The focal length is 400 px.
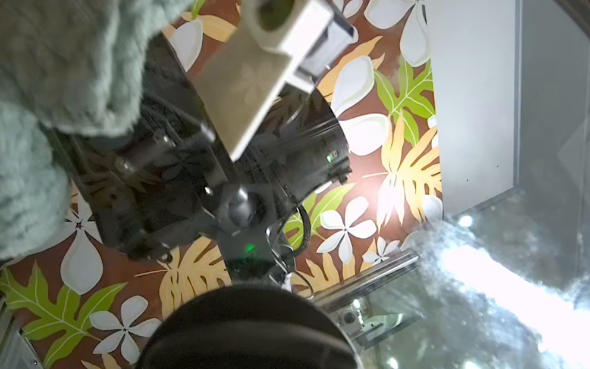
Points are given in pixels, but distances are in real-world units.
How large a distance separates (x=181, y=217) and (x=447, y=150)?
0.850m

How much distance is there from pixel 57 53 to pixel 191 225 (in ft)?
0.319

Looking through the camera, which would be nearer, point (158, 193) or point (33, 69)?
point (33, 69)

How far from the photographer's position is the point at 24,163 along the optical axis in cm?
12.9

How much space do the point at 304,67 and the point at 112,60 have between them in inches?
3.93

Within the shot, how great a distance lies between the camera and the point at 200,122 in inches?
7.08

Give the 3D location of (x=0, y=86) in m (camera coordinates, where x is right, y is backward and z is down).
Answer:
(-0.091, -0.114, -0.029)

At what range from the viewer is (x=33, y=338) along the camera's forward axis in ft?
2.364

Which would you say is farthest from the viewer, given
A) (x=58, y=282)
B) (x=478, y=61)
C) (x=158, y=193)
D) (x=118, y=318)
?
(x=478, y=61)

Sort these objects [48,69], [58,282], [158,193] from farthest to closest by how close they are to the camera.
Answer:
[58,282]
[158,193]
[48,69]

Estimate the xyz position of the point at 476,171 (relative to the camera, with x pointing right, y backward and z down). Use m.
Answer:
(0.418, -0.993, -0.029)

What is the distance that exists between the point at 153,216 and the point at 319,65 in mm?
106

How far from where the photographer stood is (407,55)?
81.9cm

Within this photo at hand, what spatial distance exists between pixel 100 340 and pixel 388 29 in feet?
2.638

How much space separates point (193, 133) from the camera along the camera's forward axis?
17.9cm

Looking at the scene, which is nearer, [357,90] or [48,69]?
[48,69]

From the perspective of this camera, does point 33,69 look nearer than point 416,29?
Yes

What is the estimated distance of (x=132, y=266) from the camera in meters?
0.743

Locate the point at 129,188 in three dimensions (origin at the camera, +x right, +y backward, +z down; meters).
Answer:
(-0.077, -0.179, 0.002)

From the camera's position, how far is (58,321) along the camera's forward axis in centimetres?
72.6

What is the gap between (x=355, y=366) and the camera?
0.247ft

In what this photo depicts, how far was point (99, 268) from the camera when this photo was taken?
72.1 centimetres

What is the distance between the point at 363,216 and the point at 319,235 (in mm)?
108
